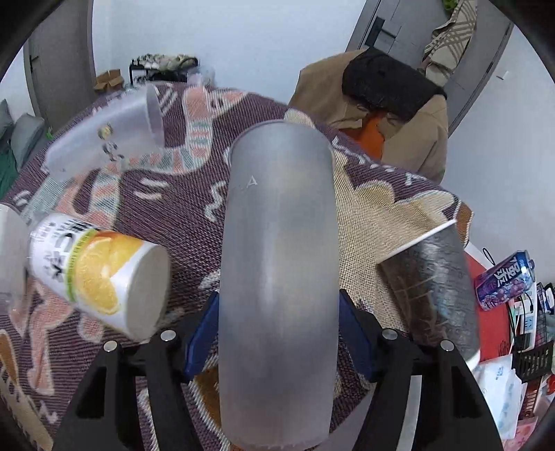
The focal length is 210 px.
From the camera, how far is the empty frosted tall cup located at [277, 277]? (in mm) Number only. 97
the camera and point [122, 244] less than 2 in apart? No.
